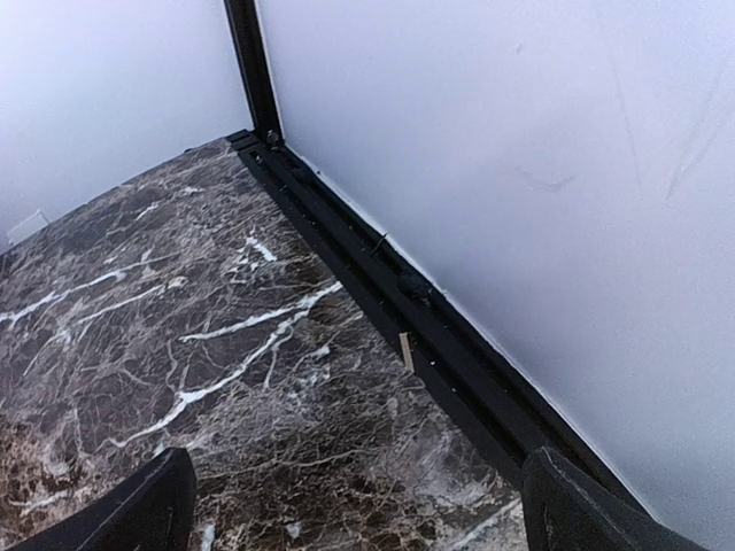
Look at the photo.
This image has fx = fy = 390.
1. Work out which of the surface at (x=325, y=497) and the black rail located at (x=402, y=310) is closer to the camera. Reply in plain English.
The closer one is the surface at (x=325, y=497).
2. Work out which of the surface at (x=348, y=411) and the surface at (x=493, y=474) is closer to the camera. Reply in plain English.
The closer one is the surface at (x=493, y=474).
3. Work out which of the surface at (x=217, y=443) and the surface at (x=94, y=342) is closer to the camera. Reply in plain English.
The closer one is the surface at (x=217, y=443).
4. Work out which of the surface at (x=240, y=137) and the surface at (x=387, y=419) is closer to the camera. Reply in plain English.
The closer one is the surface at (x=387, y=419).
